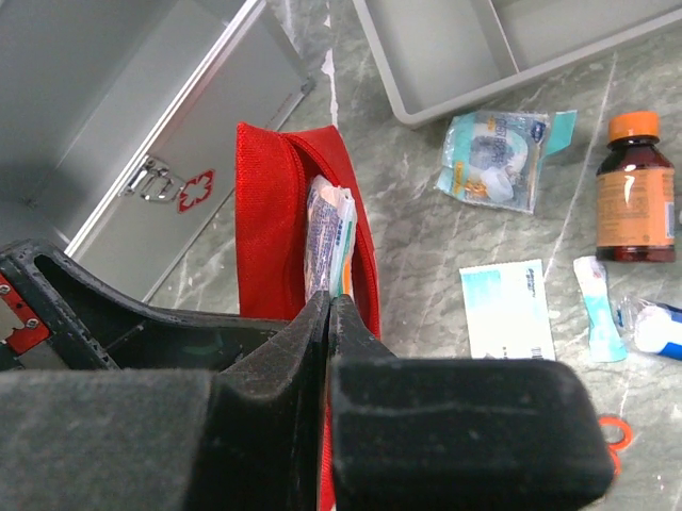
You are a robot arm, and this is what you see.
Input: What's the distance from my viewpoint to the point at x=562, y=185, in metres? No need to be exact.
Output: 0.31
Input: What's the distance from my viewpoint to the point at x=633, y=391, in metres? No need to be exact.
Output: 0.30
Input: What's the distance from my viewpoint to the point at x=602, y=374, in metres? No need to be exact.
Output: 0.30
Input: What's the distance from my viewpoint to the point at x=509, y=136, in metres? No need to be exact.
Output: 0.30
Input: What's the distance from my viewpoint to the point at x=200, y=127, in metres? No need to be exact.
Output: 0.26
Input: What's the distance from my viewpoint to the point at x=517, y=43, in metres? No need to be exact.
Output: 0.32
